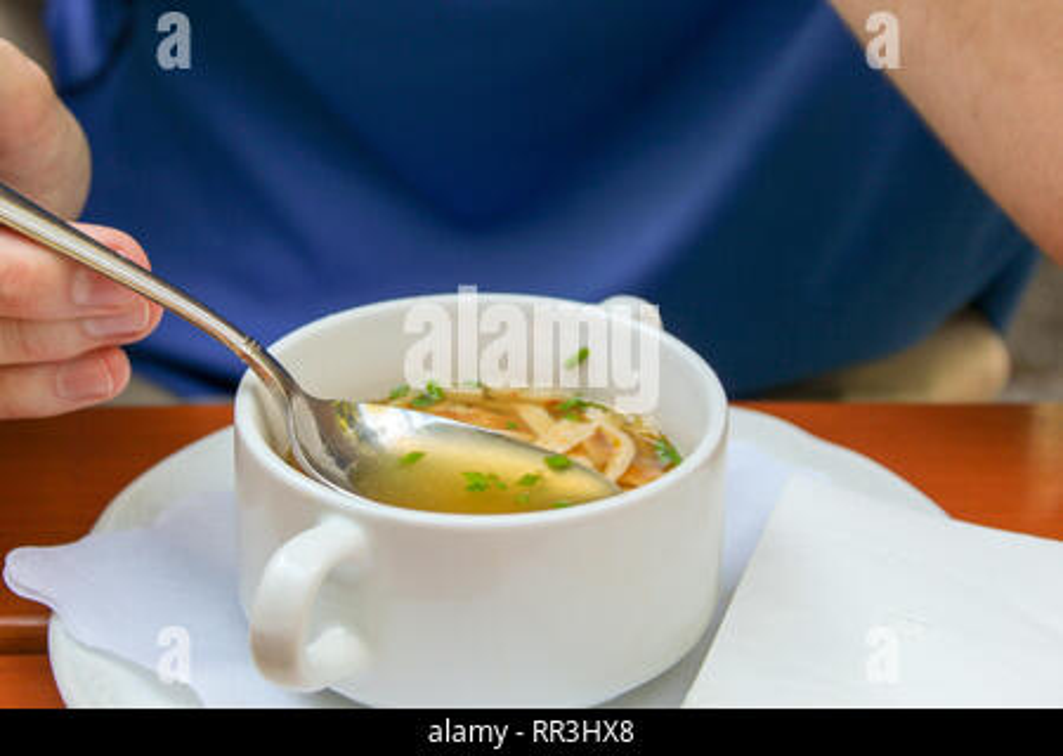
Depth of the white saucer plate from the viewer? 0.432m.
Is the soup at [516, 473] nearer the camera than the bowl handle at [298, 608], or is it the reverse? The bowl handle.
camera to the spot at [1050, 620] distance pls 0.362m.
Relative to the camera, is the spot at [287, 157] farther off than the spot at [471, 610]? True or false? True.
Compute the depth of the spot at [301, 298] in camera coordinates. 0.566m.
